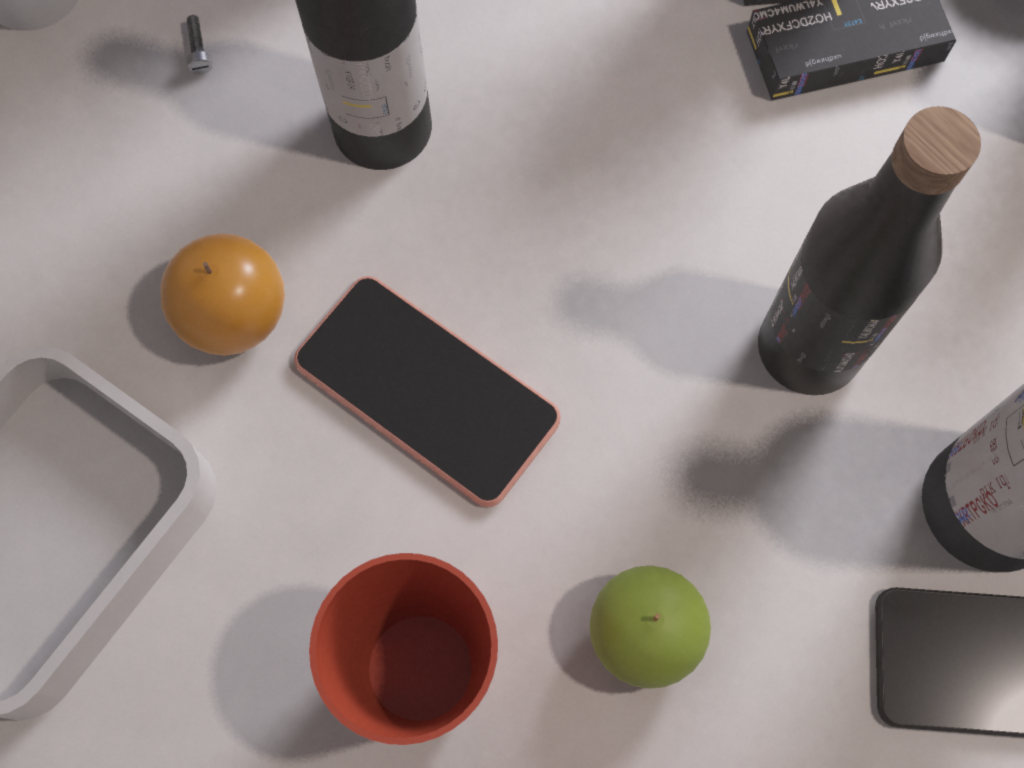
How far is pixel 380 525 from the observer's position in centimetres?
67.0

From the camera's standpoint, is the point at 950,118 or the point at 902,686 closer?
the point at 950,118

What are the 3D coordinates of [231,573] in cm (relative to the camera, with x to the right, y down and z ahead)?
(-15.0, 10.1, 66.2)

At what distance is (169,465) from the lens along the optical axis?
2.225 feet

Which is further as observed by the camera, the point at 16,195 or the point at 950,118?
the point at 16,195

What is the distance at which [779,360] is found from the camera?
0.672m

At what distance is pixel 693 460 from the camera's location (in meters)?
0.680

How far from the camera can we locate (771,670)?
0.644 meters

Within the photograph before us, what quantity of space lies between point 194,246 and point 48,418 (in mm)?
130

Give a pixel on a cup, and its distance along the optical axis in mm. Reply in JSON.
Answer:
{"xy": [403, 648], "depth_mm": 645}

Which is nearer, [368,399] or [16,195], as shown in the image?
[368,399]

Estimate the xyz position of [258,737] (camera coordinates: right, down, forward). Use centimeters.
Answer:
(-13.0, 18.2, 63.5)

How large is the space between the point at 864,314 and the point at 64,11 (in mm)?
522

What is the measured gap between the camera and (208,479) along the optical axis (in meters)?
0.660

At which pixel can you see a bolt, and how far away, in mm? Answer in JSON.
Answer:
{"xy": [197, 54], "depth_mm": 747}

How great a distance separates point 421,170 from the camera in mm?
738

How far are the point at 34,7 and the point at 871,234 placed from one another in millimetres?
518

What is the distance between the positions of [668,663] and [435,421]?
0.602ft

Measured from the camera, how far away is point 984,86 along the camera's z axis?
75.3 cm
